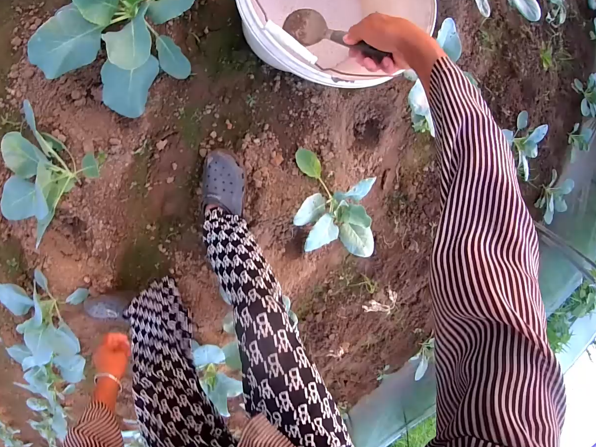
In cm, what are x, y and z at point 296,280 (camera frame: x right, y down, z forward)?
(-0.1, 18.9, 100.1)

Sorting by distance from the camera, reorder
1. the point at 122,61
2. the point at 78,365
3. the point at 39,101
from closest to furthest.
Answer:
the point at 122,61 → the point at 39,101 → the point at 78,365

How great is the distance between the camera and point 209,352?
37.30 inches

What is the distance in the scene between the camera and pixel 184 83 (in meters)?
0.602

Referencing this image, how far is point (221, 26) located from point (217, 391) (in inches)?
46.57

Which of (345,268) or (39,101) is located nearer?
(39,101)

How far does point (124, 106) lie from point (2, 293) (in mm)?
650

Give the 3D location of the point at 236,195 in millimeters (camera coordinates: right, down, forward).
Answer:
(-160, -71, 772)

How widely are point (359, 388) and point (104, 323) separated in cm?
153.7

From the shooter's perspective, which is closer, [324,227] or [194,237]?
[324,227]

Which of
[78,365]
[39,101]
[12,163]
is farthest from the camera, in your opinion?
[78,365]

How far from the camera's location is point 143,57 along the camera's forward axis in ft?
1.158

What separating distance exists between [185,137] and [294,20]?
0.409 m

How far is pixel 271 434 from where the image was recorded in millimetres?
371

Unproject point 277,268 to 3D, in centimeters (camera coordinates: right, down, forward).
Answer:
(-6.5, 14.6, 96.9)

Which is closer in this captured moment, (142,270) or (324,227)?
(324,227)

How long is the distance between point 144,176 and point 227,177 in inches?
8.51

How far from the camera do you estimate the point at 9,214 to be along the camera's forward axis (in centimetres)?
46.3

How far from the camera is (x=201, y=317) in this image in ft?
3.119

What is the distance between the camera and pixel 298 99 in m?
0.719

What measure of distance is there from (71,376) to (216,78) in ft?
3.760

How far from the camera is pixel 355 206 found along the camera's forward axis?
29.87 inches

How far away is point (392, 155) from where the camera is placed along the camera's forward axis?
0.905 metres
